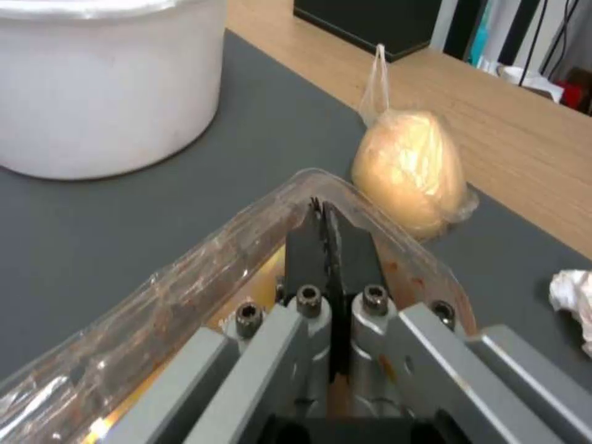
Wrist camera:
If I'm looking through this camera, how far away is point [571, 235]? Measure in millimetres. Approximately 232 mm
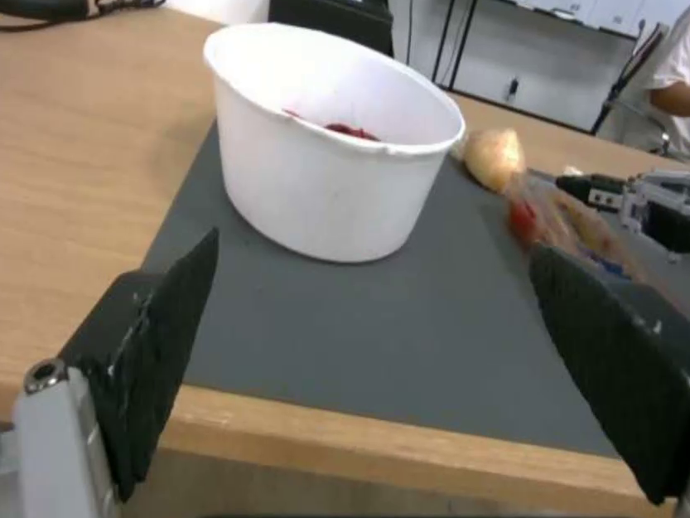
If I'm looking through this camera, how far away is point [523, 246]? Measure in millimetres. Approximately 431 mm
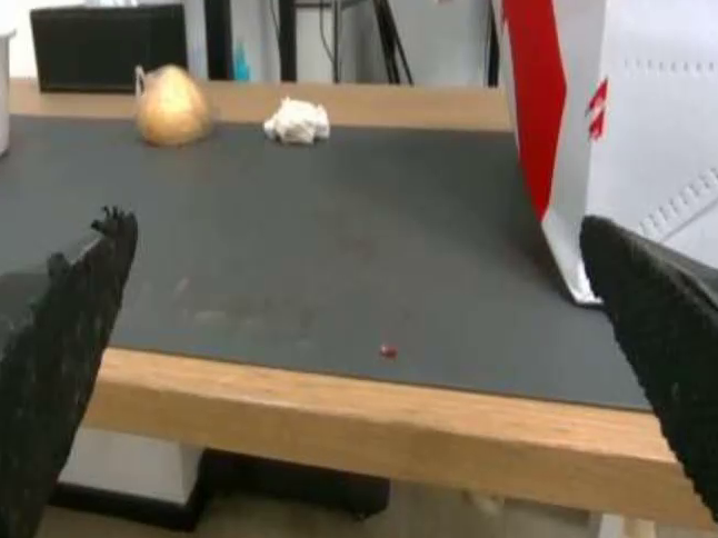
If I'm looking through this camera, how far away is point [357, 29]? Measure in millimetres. Approximately 2676 mm
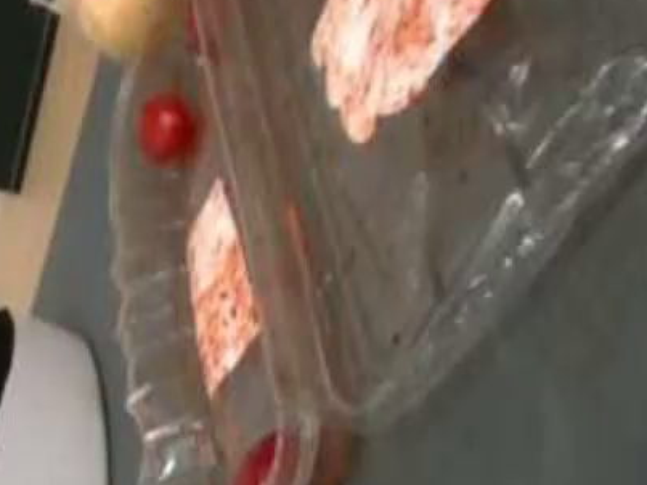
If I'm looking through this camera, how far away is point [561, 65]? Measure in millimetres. Approximately 183 mm
